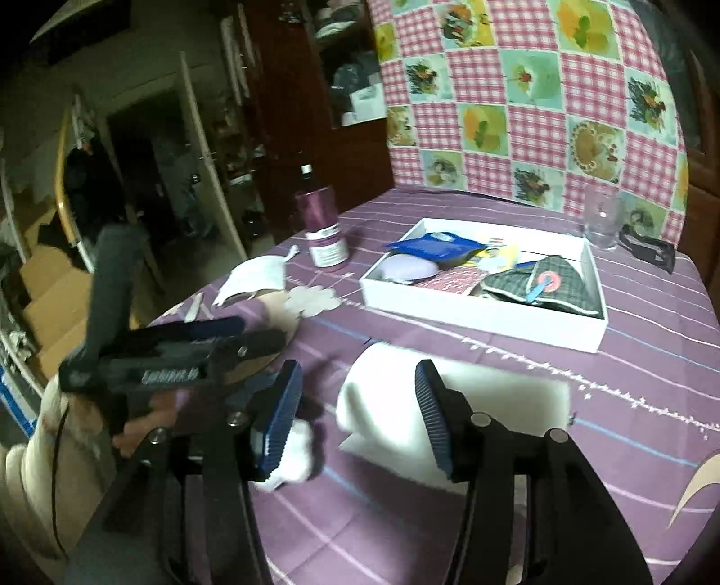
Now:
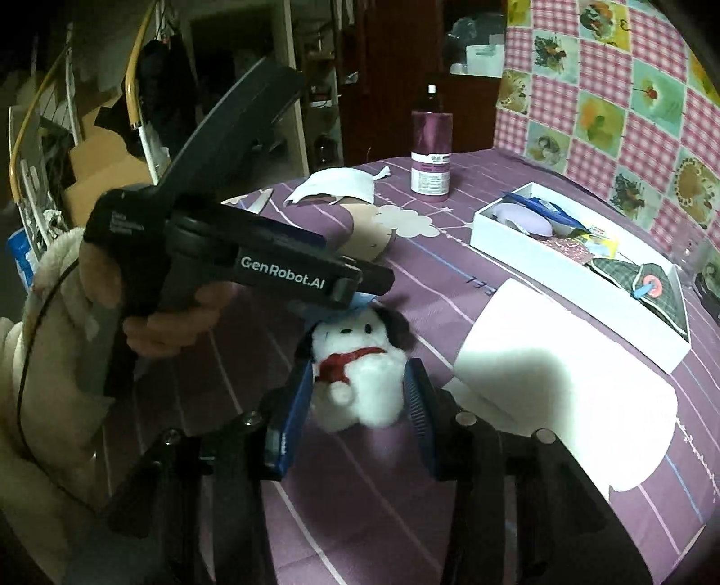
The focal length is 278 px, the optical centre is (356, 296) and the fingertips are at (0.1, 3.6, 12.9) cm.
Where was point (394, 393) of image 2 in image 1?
[305, 455]
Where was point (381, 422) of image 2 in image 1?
[300, 477]
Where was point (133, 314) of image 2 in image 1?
[116, 437]
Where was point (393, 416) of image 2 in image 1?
[308, 471]
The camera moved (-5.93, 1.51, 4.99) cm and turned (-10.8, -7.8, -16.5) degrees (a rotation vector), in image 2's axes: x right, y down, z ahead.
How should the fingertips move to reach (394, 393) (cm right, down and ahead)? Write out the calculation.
Same point in image 1: (305, 455)
Lens distortion: too large to triangulate
Estimated depth ≈ 13.0 cm
Right of the camera ≈ 1.9 cm
Down from the camera ≈ 4.8 cm
From the fingertips = (right, down, depth) − fingertips = (1.9, 4.8, 13.0) − (0.1, 3.6, 12.9) = (1.8, 1.2, 0.1) cm
Between the fingers? maybe
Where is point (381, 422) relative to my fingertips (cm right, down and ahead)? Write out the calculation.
Same point in image 1: (300, 477)
Lens distortion: too large to triangulate
Estimated depth ≈ 13.0 cm
Right of the camera ≈ 1.3 cm
Down from the camera ≈ 6.4 cm
From the fingertips = (right, down, depth) − fingertips = (1.3, 6.4, 13.0) − (0.1, 3.6, 12.9) = (1.2, 2.8, 0.1) cm
Between the fingers? no
